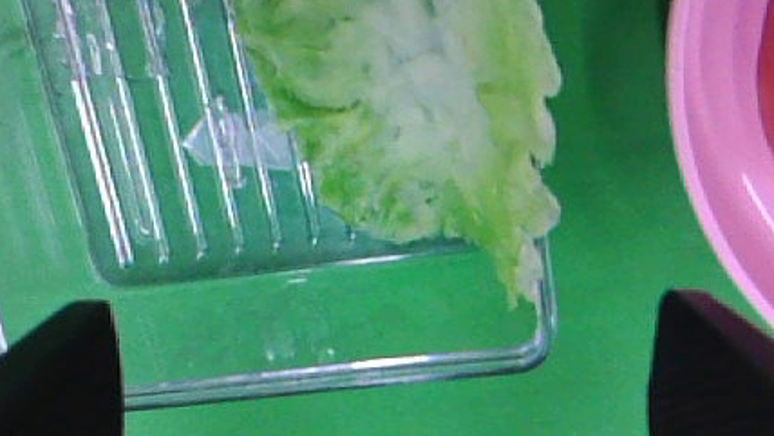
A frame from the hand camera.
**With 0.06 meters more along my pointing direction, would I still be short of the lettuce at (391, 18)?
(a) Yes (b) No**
(a)

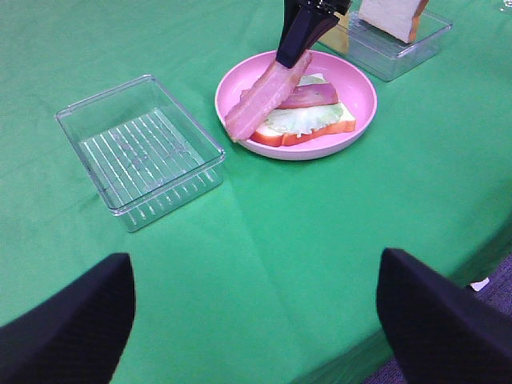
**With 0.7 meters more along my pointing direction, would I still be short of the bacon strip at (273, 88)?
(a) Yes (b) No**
(b)

